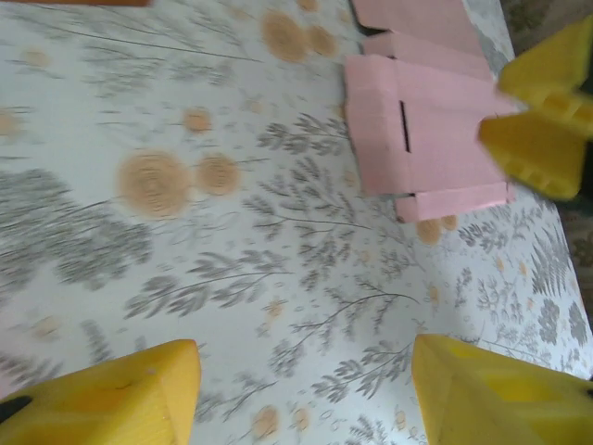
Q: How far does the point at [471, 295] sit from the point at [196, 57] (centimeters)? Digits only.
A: 34.5
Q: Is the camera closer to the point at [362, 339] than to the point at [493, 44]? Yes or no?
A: yes
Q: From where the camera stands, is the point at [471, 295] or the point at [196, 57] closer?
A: point at [196, 57]
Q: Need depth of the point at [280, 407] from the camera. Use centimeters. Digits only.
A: 23.4
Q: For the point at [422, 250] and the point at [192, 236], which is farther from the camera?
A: point at [422, 250]
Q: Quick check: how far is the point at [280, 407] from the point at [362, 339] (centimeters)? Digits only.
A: 8.5
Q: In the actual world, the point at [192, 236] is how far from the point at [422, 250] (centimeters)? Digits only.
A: 22.6
